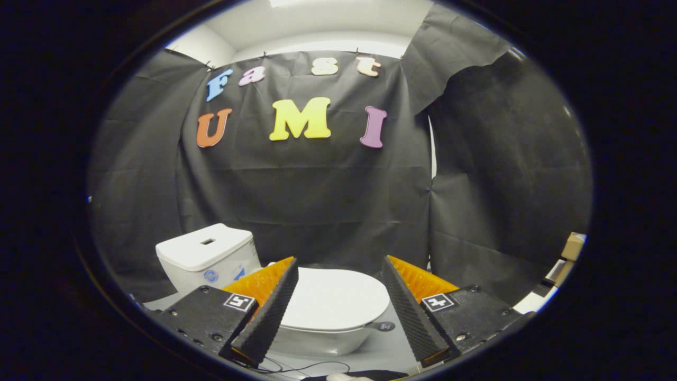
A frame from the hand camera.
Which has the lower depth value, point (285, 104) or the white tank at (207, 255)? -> the white tank at (207, 255)
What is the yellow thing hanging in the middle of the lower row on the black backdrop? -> The letter M
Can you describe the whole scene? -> A white toilet with its lid closed stands in front of hanging black sheets, with colorful letters attached to the backdrop. Two black and orange gripper fingers reach in from the bottom of the view. The round fisheye image is surrounded by a dark border.
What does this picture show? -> A wide-angle view past two gripper fingers shows a white toilet in front of a black curtain decorated with colorful letters.
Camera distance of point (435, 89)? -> 661 mm
